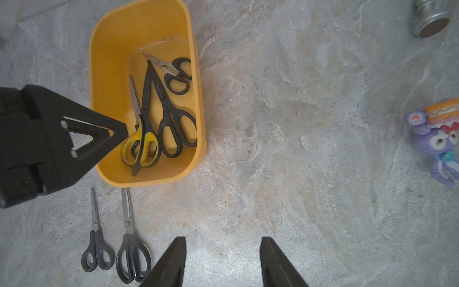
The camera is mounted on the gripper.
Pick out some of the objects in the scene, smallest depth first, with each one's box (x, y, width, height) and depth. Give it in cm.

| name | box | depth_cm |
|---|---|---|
| yellow plastic bin | [89, 0, 118, 187] | 27.3 |
| black-handled scissors | [116, 188, 35, 96] | 27.6 |
| yellow and black scissors | [121, 69, 41, 107] | 27.7 |
| black-handled scissors | [144, 60, 53, 98] | 27.8 |
| black-handled scissors | [144, 53, 48, 42] | 28.0 |
| black-handled scissors | [81, 187, 34, 85] | 29.2 |

